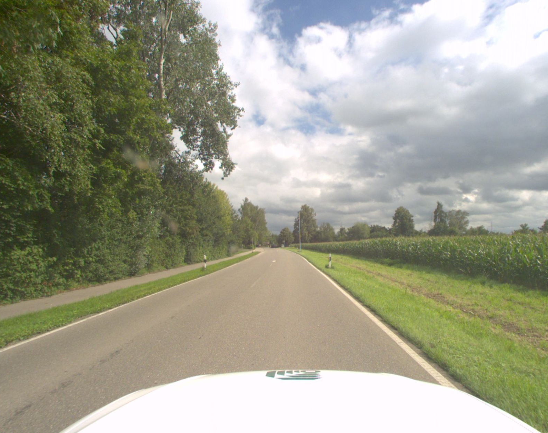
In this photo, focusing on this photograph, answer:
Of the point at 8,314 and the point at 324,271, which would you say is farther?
the point at 324,271

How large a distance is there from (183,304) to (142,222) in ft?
45.8

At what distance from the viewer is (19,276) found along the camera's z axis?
39.2 ft

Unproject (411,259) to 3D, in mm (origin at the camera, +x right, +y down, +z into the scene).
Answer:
(10062, 3134, 23780)

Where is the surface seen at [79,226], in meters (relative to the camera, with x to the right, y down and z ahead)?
(-8.43, 0.49, 14.94)

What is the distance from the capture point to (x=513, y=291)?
406 inches

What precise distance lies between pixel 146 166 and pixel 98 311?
832cm

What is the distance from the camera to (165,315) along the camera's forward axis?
7.38m

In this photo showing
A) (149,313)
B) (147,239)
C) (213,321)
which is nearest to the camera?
(213,321)

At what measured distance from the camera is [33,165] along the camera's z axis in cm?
1332

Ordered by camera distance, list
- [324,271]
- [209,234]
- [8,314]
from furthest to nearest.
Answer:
[209,234]
[324,271]
[8,314]

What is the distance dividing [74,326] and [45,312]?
2.99 metres

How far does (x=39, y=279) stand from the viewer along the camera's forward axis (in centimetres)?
1291

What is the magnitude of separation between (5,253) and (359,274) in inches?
569

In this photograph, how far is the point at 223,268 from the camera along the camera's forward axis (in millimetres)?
22919

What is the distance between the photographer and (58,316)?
7.44 meters

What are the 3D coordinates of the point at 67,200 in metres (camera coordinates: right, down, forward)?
(-9.99, -0.69, 16.85)

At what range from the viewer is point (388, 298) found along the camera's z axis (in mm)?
8756

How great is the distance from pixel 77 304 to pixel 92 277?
312 inches

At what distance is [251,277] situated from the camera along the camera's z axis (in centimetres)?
1580

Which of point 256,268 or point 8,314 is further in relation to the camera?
point 256,268

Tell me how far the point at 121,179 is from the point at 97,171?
10.9 feet

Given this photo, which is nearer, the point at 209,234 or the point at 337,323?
the point at 337,323
